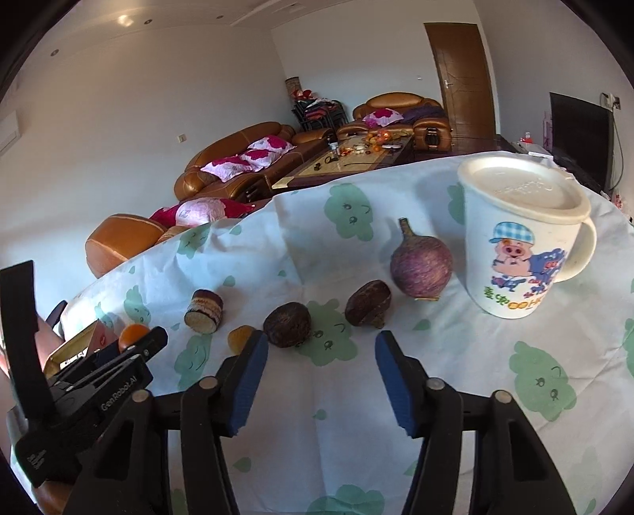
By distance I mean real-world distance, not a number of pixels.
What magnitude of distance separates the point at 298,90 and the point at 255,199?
271.0cm

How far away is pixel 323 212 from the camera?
22.5cm

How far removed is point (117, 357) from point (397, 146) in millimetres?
1947

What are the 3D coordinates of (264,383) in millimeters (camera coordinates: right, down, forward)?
(-40, 80, 161)

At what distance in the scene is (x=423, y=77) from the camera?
8.490 ft

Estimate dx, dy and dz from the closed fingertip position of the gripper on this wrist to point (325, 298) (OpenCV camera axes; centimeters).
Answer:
(0.4, -1.5, 8.2)

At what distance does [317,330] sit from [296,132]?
4.188 m

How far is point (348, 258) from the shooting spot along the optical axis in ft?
0.729

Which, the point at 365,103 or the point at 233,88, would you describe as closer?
the point at 233,88

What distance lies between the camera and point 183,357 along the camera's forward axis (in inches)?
7.83

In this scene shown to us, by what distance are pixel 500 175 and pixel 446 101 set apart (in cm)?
415.1

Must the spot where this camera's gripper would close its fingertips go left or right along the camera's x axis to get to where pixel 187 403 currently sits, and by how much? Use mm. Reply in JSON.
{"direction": "left", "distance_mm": 43}

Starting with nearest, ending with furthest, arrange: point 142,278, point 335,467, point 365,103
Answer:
point 335,467 < point 142,278 < point 365,103

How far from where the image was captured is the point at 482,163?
0.432 feet

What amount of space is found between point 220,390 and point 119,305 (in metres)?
0.293

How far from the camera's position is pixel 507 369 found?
114 millimetres

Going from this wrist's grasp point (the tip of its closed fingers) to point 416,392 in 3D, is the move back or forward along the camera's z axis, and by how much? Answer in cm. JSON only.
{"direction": "back", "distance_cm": 5.8}

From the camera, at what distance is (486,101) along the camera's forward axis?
7.886 ft

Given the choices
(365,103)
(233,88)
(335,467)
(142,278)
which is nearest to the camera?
(335,467)

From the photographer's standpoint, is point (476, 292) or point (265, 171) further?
point (265, 171)

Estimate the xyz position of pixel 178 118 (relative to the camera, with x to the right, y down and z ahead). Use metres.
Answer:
(-1.603, -1.760, 2.016)

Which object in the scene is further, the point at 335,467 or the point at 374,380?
the point at 374,380

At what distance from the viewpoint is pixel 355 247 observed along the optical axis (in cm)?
22.0

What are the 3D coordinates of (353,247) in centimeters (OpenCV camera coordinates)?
(3.1, -2.3, 22.0)

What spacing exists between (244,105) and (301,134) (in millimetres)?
978

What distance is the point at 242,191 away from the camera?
6.225ft

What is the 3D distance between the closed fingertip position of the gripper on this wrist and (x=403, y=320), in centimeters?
7.4
